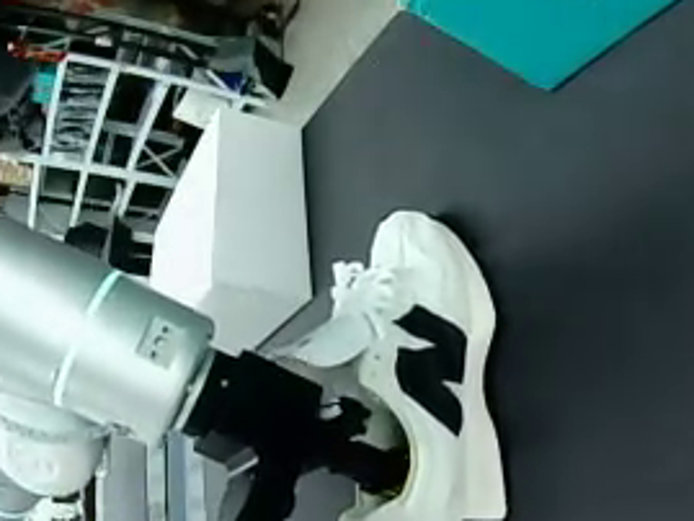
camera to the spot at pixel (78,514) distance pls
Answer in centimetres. 346.9
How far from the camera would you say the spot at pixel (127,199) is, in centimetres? 458.2
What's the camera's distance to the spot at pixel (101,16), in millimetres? 2925
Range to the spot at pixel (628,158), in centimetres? 34.9
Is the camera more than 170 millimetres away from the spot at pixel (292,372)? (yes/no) yes
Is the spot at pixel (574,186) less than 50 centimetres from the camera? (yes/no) yes
